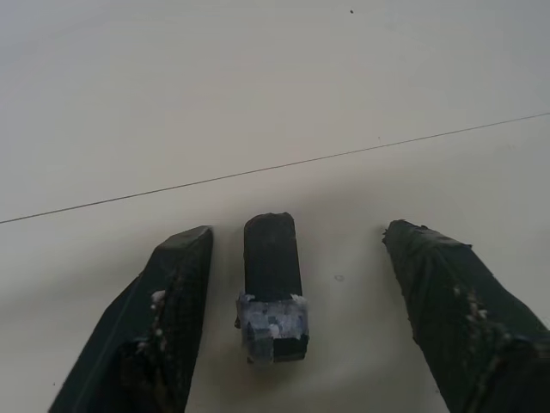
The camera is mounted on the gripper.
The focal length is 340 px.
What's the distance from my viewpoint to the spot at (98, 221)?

0.115 m

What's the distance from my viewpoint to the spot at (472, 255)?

0.074 m

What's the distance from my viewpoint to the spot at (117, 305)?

0.066 m

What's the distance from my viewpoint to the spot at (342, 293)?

0.105 m

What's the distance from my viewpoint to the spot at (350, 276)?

0.108 m

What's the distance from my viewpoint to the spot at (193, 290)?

0.088 m

